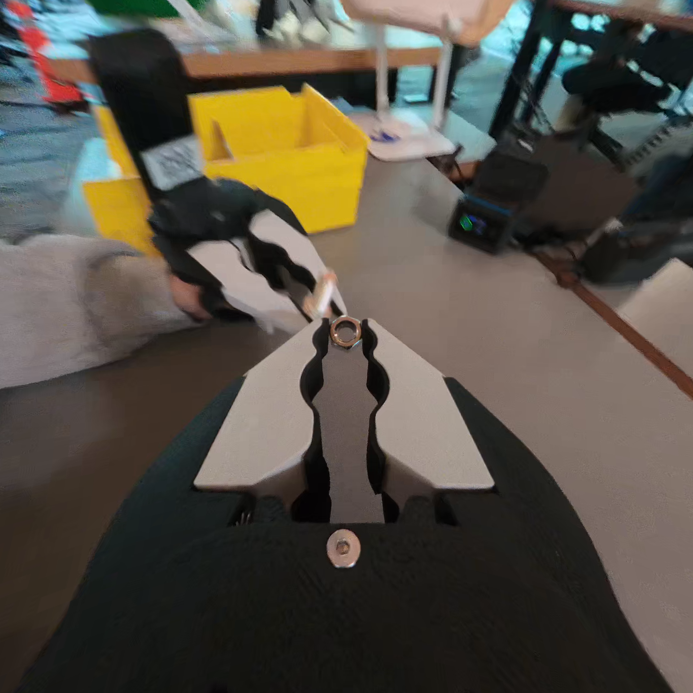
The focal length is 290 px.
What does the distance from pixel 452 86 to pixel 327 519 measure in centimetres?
92.0

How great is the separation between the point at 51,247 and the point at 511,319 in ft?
1.421

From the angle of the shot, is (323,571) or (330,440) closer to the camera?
(323,571)

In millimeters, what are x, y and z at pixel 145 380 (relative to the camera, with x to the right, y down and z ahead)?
(-180, 31, 261)

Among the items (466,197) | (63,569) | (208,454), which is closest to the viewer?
(208,454)

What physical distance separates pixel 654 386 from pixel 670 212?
1723mm

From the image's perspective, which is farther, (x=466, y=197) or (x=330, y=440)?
(x=466, y=197)

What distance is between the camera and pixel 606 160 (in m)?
1.989

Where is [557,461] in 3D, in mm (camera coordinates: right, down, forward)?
(166, 90, 228)

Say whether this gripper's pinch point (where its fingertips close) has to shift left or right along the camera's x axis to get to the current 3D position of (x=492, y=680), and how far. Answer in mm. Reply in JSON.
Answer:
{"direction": "right", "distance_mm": 19}

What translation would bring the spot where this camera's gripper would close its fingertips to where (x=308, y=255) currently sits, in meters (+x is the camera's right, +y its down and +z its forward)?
(-0.025, -0.047, 0.039)

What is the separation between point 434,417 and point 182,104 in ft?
0.733

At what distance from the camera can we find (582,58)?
123.20 inches

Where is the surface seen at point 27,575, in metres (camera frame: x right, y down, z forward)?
(-0.199, 0.142, 0.181)

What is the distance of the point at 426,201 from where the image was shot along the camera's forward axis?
44.9 cm

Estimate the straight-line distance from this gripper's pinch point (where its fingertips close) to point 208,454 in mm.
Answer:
97

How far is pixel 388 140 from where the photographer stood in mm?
564

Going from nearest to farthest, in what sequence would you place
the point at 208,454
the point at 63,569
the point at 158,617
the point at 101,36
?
the point at 158,617 < the point at 208,454 < the point at 101,36 < the point at 63,569

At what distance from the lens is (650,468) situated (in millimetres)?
227

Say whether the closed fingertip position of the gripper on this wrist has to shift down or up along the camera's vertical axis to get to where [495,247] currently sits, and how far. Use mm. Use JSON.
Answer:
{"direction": "up", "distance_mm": 110}

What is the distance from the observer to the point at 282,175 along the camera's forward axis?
0.309 metres

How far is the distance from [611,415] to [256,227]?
0.329 metres

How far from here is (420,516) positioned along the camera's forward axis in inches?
2.27

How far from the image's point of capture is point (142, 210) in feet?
0.941

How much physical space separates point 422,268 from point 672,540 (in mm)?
308

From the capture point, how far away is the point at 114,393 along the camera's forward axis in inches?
9.97

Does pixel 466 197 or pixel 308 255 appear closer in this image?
pixel 308 255
